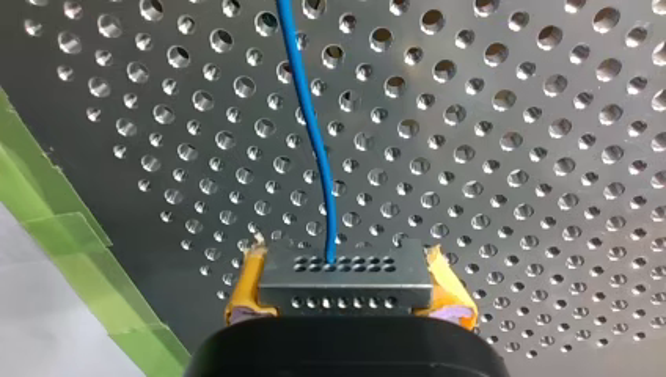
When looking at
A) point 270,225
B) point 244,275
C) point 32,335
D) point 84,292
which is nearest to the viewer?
point 244,275

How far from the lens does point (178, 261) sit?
26.4cm

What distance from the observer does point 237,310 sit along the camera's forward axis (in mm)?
113

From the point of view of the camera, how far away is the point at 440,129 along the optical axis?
8.10 inches

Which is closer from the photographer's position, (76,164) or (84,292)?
(76,164)

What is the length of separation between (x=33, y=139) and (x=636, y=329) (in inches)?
13.16

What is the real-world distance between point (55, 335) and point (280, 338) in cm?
30.0

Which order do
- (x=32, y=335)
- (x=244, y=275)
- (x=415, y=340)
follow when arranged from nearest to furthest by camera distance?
(x=415, y=340)
(x=244, y=275)
(x=32, y=335)

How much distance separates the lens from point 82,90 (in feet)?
0.675

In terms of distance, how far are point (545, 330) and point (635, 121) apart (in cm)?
13.3

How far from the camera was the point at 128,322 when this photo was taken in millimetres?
299

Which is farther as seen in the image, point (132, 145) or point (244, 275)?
point (132, 145)

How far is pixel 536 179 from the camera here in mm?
218

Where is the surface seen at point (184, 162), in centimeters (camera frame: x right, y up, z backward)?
(-7.1, 1.9, -22.4)

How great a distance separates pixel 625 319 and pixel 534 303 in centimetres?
5.4

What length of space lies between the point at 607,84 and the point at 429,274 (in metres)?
0.131

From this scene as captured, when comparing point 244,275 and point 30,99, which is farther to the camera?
point 30,99

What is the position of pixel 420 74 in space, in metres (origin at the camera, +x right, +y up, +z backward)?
(0.035, 0.052, -0.192)

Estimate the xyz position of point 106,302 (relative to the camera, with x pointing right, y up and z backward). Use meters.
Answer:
(-0.139, -0.061, -0.288)

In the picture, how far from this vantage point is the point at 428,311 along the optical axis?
0.114 m

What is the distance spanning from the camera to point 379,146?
21.3cm

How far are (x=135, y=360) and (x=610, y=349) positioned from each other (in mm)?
303

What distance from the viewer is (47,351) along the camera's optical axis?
0.327 meters
